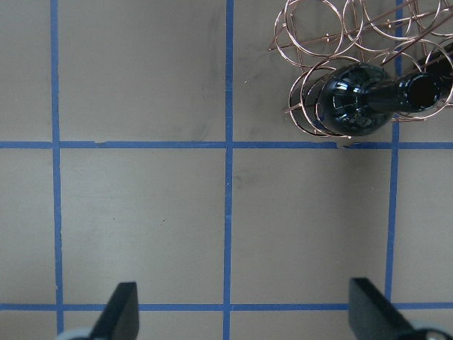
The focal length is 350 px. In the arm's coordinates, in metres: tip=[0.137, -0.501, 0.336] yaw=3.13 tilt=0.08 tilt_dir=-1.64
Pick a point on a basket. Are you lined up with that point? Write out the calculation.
Basket: pixel (333, 25)
Going straight down, the gripper lands at: (223, 196)
Gap right in the picture: about 0.156 m
Gap up in the picture: about 0.237 m
Picture right, in the arm's axes = (cos(yaw), sin(yaw)) = (cos(3.13), sin(3.13)) = (-1.000, 0.012)
Picture up, in the arm's axes = (-sin(yaw), cos(yaw)) = (-0.012, -1.000)
Move = gap right * picture right + gap up * picture up = 0.156 * (-1.000, 0.012) + 0.237 * (-0.012, -1.000) = (-0.159, -0.235) m
Target = tip + move = (0.137, -0.501) + (-0.159, -0.235) = (-0.022, -0.736) m
Distance to move = sqrt((-0.159)^2 + (-0.235)^2) = 0.284 m
Lined up (within 0.02 m)? 0.284 >= 0.02, so no
